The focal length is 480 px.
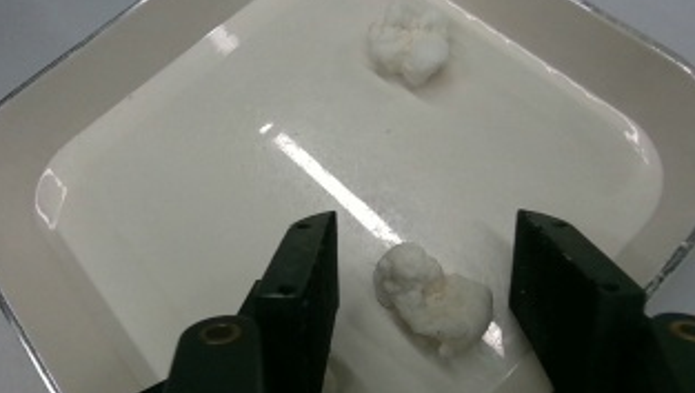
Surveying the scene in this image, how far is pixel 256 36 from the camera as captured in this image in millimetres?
157

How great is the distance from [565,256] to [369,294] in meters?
0.05

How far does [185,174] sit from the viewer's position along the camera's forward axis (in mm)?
139

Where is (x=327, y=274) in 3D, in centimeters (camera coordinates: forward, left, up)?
(8.6, 0.3, -1.4)

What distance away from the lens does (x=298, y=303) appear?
67mm

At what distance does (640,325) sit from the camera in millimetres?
63

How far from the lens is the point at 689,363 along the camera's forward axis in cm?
5.4

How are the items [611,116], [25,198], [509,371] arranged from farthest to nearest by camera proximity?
1. [25,198]
2. [611,116]
3. [509,371]

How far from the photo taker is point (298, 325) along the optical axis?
0.221ft

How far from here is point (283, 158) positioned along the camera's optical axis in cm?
13.5

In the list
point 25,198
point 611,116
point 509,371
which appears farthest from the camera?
point 25,198

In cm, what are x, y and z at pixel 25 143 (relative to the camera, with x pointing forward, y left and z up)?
(14.3, 9.0, 1.5)

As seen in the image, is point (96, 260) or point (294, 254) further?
point (96, 260)

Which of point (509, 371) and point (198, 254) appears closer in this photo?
point (509, 371)

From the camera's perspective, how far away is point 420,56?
0.13 meters

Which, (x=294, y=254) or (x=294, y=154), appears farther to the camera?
(x=294, y=154)

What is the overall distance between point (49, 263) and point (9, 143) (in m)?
0.04

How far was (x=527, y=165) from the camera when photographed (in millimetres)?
120

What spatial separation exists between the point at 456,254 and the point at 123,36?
11.4 cm

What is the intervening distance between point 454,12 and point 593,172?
64mm

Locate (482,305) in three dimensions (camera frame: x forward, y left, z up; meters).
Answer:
(0.099, -0.029, -0.023)

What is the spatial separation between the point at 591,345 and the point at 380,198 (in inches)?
2.68

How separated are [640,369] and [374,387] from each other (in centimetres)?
5.8
